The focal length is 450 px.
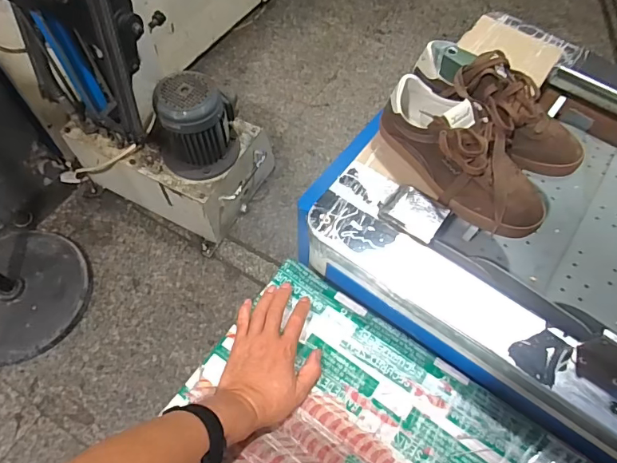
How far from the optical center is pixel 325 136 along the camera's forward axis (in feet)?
5.46

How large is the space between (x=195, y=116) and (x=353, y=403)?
814 mm

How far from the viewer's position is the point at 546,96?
86.9cm

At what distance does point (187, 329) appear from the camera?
1.30 m

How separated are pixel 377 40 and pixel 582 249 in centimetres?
154.5

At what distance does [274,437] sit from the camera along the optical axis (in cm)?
54.0

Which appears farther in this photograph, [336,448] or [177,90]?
[177,90]

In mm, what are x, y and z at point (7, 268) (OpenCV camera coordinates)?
(-870, 108, 1323)

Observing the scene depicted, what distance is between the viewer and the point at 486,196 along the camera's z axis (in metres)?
0.56

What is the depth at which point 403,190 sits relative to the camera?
615 mm

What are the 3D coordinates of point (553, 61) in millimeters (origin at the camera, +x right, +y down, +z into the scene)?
(422, -292, 759)

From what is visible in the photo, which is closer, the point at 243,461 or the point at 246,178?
the point at 243,461

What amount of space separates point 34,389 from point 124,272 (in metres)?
0.38

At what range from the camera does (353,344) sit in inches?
23.44

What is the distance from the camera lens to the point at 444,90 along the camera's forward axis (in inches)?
24.90

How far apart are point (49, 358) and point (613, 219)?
1.37 metres

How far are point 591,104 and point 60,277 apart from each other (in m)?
1.40

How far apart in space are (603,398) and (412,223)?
29.3 cm

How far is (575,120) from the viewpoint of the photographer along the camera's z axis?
786 mm

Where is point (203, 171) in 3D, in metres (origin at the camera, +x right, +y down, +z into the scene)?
(-0.289, -0.168, 1.257)

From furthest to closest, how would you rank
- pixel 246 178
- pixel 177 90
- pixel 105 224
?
pixel 105 224 → pixel 246 178 → pixel 177 90

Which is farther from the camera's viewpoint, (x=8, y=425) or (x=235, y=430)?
(x=8, y=425)

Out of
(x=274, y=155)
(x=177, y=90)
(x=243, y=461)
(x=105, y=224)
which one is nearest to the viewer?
(x=243, y=461)
